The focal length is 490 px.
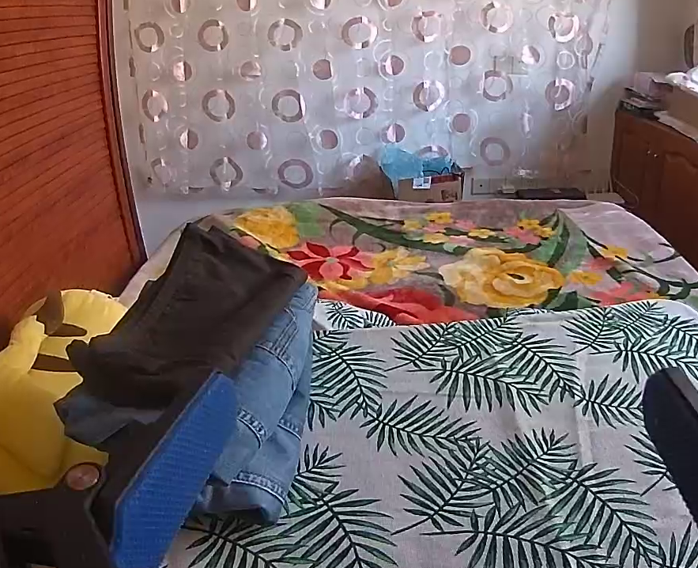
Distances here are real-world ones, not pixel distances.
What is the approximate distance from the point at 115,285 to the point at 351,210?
68.4 centimetres

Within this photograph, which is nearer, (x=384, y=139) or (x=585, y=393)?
(x=585, y=393)

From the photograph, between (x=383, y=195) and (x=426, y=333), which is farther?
(x=383, y=195)

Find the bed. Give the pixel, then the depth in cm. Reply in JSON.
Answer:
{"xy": [491, 497], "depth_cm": 33.2}

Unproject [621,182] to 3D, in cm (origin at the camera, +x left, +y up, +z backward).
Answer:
(-119.1, 44.0, -188.9)

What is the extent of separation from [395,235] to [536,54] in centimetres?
113.4

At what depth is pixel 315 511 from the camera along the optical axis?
0.339 meters

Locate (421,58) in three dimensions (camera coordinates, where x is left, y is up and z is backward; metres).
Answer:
(-0.266, 0.887, -1.783)

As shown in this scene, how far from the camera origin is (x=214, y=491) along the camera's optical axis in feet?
0.987

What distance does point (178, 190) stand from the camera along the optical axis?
204.5 centimetres

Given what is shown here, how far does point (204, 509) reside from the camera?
0.308 m

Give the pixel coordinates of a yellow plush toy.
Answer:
(24, 403)

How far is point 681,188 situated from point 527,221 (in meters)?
0.766

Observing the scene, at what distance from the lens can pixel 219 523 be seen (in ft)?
1.079

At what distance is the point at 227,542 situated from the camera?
0.315 metres

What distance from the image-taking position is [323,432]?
410mm

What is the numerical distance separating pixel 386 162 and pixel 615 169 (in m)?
1.039

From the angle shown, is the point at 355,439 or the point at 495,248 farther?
the point at 495,248

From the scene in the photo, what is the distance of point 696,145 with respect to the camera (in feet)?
4.528
